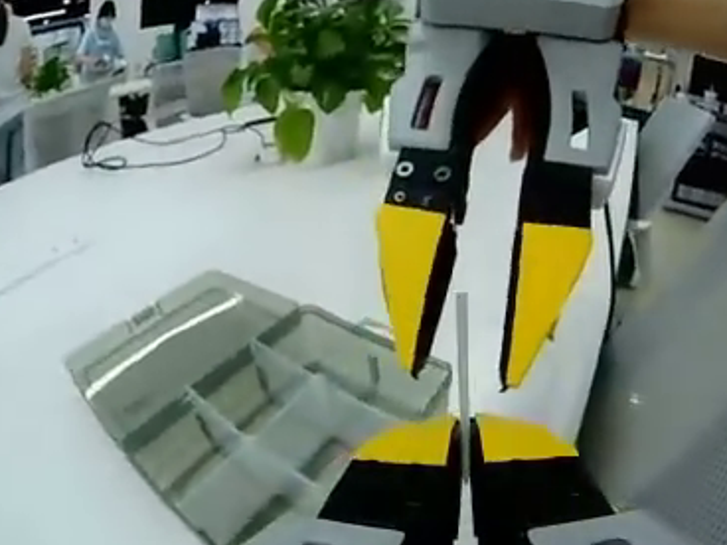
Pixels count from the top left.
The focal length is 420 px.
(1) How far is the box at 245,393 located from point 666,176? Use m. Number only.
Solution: 1.194
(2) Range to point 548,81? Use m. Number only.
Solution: 0.123
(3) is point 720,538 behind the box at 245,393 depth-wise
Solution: no
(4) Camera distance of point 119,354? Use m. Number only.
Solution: 0.264
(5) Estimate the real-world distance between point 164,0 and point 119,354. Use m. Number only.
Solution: 3.917
